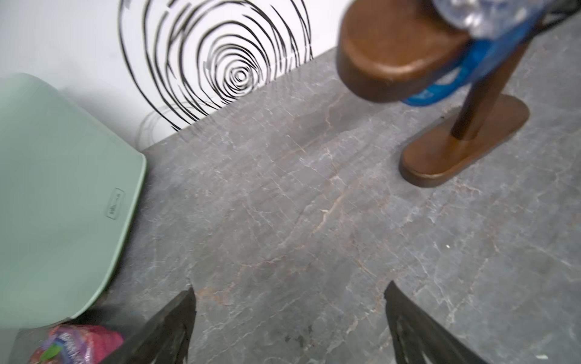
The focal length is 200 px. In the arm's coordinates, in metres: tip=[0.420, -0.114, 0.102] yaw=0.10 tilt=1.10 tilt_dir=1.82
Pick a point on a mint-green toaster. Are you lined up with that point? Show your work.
Mint-green toaster: at (63, 195)
Spot straight below the gripper: (320, 316)
Offset right in the picture: about -0.244 m
Offset up in the picture: about 0.099 m
Picture right, in the arm's axes = (cos(yaw), sin(yaw)) = (cos(0.10), sin(0.10)) = (0.995, 0.100)
Picture up, in the arm's axes = (-sin(yaw), cos(yaw)) = (-0.100, 0.995)
Move = offset right * picture right + offset up * picture up = -0.244 * (0.995, 0.100) + 0.099 * (-0.100, 0.995) = (-0.253, 0.074) m
New position = tip + move = (0.420, -0.114) + (-0.253, 0.074) = (0.167, -0.040) m
Distance to move = sqrt((-0.253)^2 + 0.074^2) = 0.264 m
Lined up (within 0.02 m)? 0.264 >= 0.02, so no
